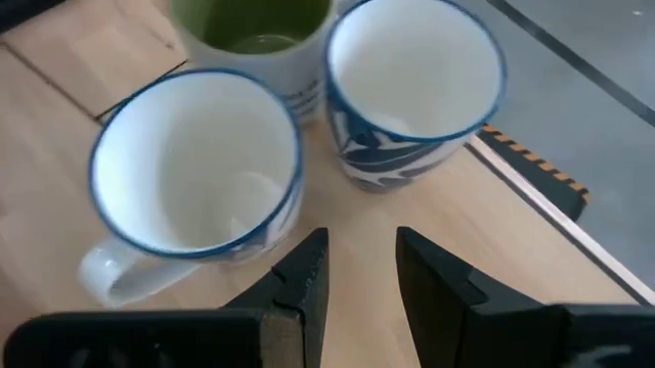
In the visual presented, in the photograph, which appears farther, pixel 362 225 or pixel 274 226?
pixel 362 225

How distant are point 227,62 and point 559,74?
167.2cm

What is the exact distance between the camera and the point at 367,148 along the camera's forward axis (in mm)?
164

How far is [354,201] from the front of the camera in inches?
9.56

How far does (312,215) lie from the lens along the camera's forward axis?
238 mm

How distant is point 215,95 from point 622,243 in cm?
151.7

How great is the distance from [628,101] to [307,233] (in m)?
1.770

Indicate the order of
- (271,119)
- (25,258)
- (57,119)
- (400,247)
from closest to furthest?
(400,247) → (271,119) → (25,258) → (57,119)

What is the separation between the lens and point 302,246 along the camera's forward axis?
8.9cm

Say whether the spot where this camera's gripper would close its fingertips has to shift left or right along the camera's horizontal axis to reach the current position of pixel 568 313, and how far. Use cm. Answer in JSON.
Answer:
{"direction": "right", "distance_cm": 1.7}

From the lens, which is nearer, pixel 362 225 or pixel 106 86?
pixel 362 225

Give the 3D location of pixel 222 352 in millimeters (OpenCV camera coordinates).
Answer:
(-12, 18, 36)

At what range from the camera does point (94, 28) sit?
0.334 meters

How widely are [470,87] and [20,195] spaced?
1.152 feet

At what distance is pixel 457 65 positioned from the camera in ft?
0.545

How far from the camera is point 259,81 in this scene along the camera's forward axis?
0.513 feet

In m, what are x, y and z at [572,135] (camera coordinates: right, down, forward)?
(0.957, -0.197, 1.323)

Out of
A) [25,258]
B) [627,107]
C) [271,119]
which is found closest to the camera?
[271,119]

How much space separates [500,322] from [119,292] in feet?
0.484

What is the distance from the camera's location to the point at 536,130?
1321 millimetres

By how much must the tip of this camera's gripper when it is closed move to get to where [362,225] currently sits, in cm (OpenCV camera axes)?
(1.0, 1.1, 12.8)

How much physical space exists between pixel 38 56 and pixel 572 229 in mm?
501

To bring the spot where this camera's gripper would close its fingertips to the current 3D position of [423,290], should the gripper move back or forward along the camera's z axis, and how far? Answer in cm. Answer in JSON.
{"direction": "back", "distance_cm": 2.8}

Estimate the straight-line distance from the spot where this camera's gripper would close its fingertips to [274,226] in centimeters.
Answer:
4.5

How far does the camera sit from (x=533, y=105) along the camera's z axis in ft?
4.467

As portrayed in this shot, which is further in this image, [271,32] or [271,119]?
[271,32]

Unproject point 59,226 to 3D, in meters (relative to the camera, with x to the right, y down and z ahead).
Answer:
(-0.224, 0.034, 0.269)
